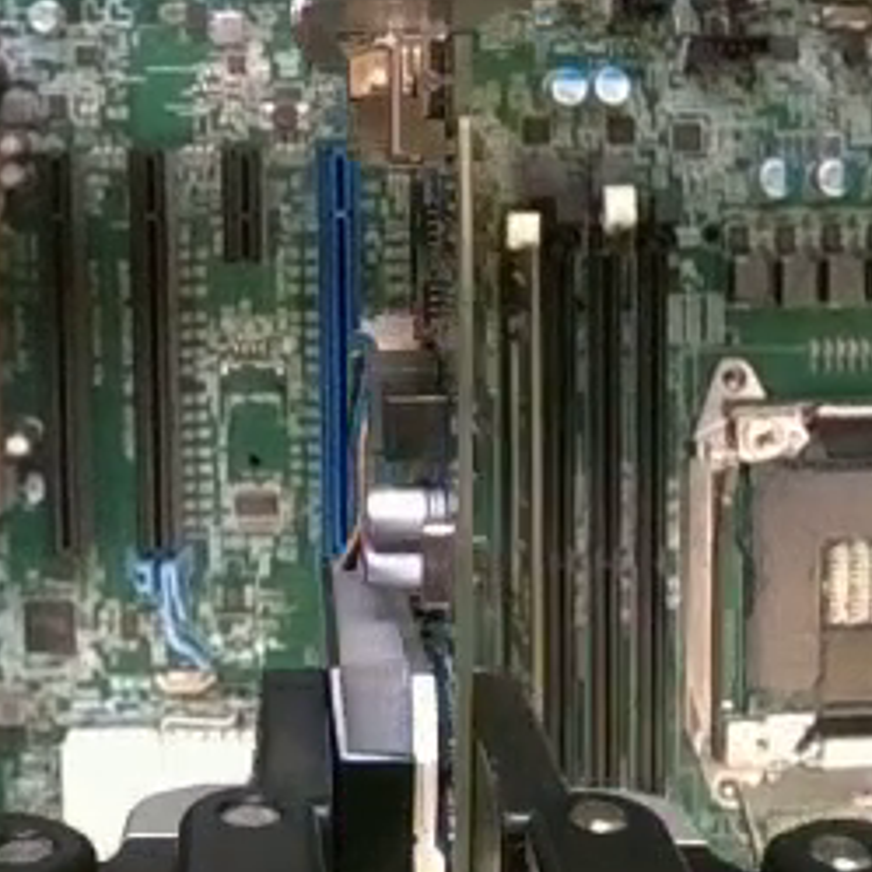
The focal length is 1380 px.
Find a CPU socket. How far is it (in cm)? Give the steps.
Pixel: (856, 579)
Edge pixels: (854, 406), (859, 770)
Apparent size = √((859 − 854)² + (770 − 406)²) = 364 px
True size ≈ 8.1 cm
Distance = focal length × true size / apparent size = 1380 × 8.1 / 364 = 30.7 cm
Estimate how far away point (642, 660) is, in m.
0.31
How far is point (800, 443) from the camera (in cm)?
30.5
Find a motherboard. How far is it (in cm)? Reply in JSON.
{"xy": [793, 236], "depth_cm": 30.3}
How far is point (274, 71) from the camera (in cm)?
30.5
